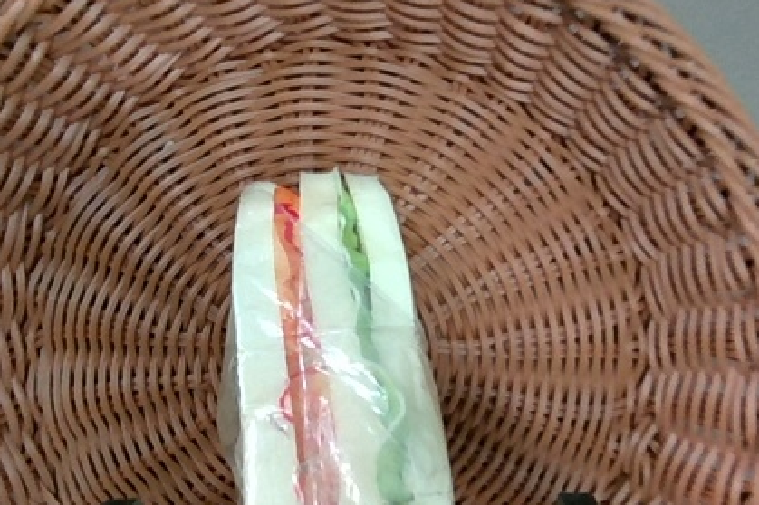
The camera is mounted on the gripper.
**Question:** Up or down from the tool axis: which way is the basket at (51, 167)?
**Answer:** up

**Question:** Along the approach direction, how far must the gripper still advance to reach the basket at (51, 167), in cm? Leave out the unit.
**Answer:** 9.8

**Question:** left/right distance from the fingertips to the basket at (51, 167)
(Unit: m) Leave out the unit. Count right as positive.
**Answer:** -0.110

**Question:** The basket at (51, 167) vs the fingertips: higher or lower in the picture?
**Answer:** higher

